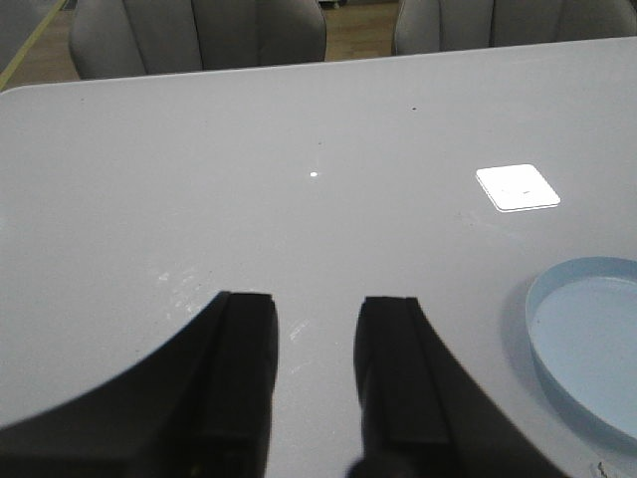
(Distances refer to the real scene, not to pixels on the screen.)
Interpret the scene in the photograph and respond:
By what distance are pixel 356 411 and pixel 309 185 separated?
0.931ft

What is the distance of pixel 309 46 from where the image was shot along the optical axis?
989mm

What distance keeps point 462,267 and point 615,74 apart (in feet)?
1.73

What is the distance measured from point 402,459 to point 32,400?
1.341 feet

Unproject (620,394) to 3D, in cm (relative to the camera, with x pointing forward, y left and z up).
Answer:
(37.4, -22.9, -13.5)

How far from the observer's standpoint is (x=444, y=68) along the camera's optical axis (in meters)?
0.81

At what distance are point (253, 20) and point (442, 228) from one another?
27.51 inches

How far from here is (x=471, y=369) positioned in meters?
0.40

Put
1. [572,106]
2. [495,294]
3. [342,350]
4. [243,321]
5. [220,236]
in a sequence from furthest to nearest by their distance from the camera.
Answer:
[572,106]
[220,236]
[495,294]
[342,350]
[243,321]

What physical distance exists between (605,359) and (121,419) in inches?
16.88

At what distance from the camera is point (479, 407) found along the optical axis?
0.08 meters

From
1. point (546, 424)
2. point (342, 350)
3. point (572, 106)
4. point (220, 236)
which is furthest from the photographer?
point (572, 106)

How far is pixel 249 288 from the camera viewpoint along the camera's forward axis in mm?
464

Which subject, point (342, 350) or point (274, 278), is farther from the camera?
point (274, 278)

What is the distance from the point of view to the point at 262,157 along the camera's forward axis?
2.065 ft

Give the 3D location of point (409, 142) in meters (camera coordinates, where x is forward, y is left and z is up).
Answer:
(0.647, -0.120, 0.098)

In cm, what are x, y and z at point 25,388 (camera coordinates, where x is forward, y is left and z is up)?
(39.0, 23.3, -13.7)

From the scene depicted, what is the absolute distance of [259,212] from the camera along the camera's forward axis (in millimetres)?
547

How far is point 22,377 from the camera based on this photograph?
0.40m

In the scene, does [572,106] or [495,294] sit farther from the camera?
[572,106]

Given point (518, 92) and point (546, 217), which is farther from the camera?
point (518, 92)

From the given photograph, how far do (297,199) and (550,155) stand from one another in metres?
0.33

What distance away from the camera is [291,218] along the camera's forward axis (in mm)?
538
